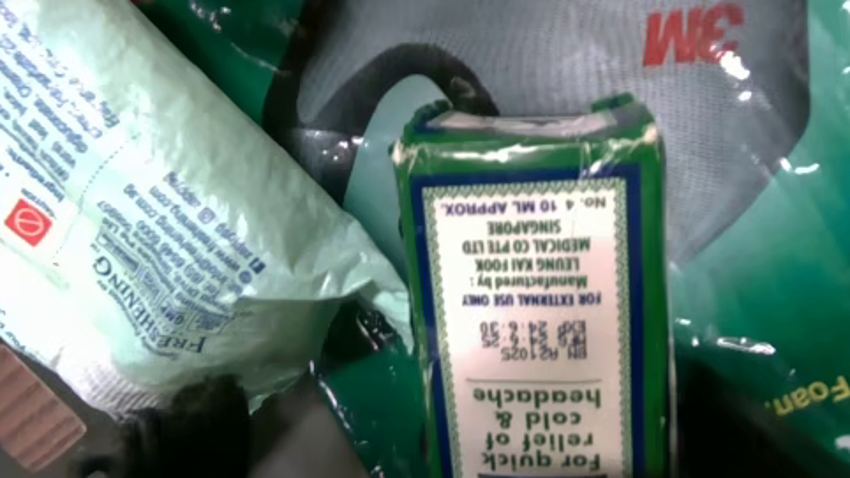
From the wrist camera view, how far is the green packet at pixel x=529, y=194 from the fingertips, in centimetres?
roughly 4.7cm

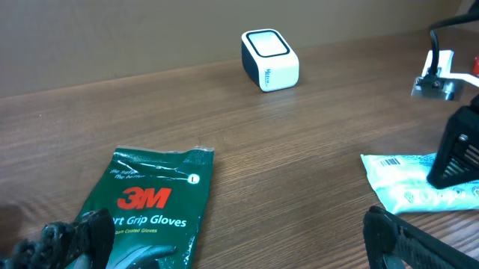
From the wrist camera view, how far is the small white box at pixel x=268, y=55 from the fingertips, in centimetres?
roughly 41.9cm

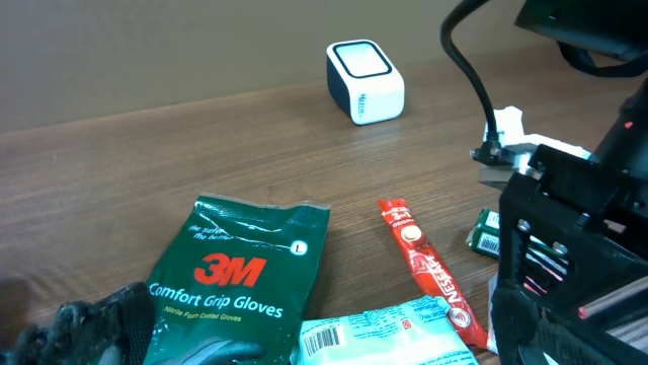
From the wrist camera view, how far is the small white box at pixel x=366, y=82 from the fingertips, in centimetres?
roughly 41.0cm

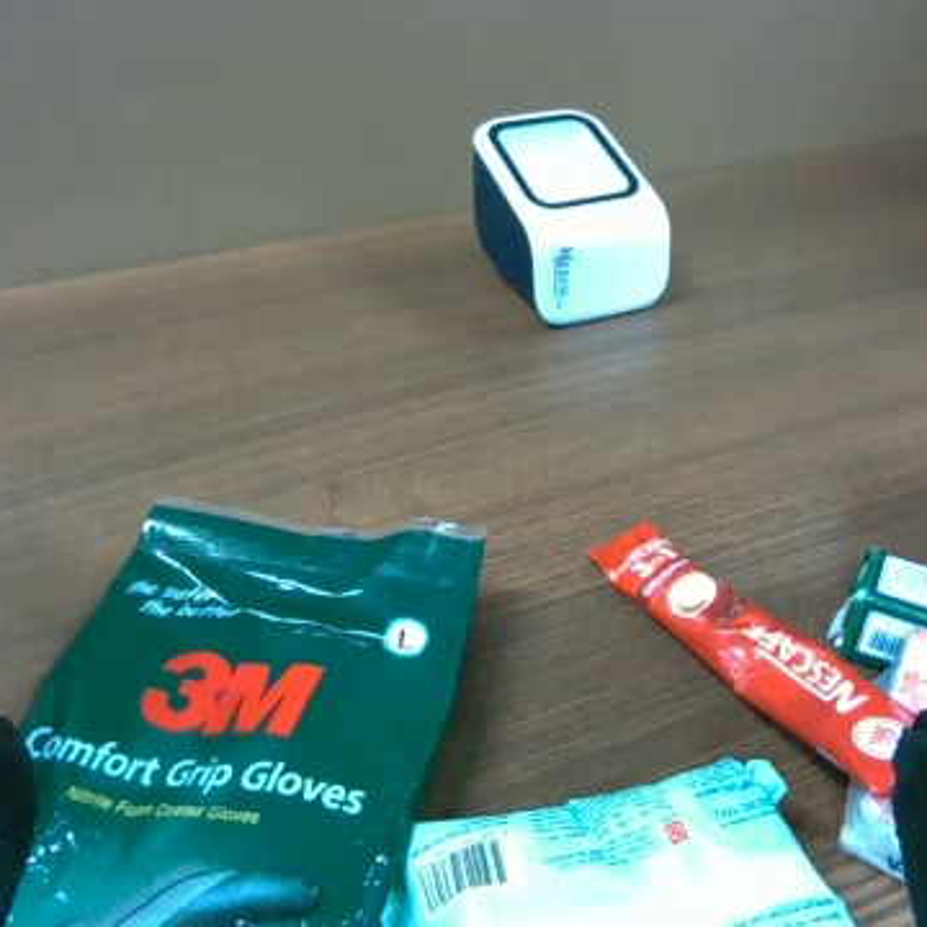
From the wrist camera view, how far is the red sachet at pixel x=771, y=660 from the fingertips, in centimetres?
roughly 20.1cm

